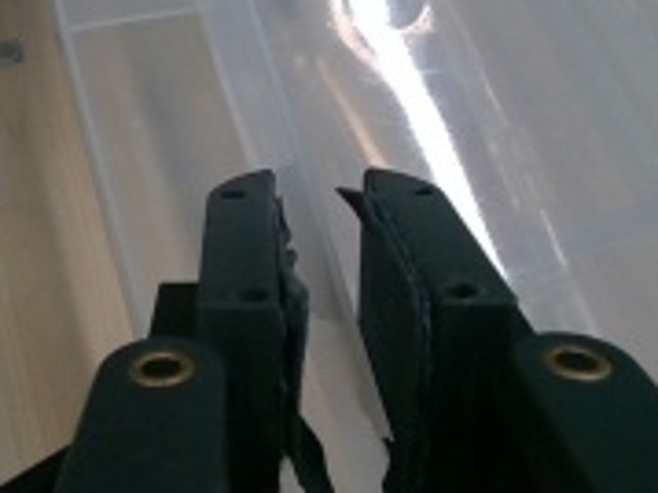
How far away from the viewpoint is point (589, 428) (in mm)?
65

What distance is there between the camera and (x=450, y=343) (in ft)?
0.26

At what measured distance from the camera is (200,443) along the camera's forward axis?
61 millimetres

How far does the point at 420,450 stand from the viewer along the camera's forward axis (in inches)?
3.22

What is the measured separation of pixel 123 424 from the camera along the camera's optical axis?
6.3cm

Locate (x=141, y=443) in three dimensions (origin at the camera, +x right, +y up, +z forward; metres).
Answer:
(-0.014, -0.015, 0.061)

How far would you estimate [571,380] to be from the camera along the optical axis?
0.07m

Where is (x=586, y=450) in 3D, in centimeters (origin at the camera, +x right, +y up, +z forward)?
(1.9, -1.5, 6.3)

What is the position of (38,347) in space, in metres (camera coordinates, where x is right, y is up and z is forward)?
(-0.097, -0.034, 0.263)

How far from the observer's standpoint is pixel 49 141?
0.957 ft

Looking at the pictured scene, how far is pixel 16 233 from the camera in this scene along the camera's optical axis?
0.28 meters

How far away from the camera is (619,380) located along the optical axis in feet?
0.23
